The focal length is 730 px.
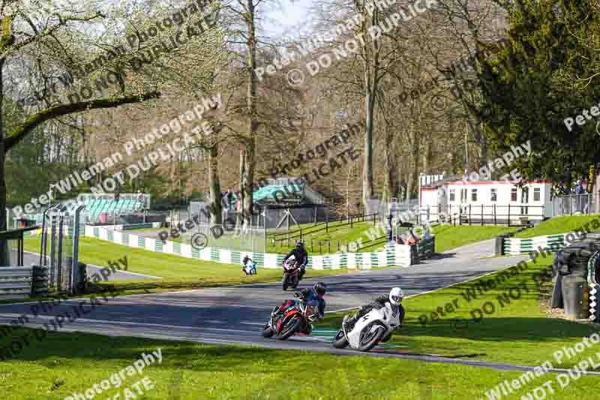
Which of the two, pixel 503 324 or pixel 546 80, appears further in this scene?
pixel 546 80

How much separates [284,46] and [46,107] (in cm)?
2499

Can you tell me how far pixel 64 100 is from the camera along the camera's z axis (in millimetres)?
24984

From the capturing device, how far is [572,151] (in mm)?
30703

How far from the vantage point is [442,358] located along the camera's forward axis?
12.4 m

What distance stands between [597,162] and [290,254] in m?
15.5

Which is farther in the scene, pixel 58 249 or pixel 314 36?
pixel 314 36

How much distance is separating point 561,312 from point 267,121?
1133 inches

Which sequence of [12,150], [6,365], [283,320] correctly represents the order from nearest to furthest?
[6,365] < [283,320] < [12,150]

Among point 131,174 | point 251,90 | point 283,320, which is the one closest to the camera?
point 283,320

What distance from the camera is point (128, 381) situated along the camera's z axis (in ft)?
35.0

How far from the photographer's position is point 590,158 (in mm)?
30828

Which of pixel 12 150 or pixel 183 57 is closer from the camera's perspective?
pixel 183 57

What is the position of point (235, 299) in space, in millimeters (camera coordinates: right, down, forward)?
(-2039, 3148, 23062)

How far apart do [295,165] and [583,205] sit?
67.2 ft

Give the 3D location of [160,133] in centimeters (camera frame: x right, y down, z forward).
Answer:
(-916, -439, 4775)

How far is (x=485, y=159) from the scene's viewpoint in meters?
55.7

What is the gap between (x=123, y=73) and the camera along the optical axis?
23.7 metres

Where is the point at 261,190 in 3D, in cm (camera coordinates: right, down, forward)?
(-386, -90, 7244)

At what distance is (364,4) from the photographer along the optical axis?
169 ft

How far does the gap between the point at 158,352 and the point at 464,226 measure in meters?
37.7

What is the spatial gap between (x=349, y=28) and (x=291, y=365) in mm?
43953

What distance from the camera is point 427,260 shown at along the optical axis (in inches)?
1538
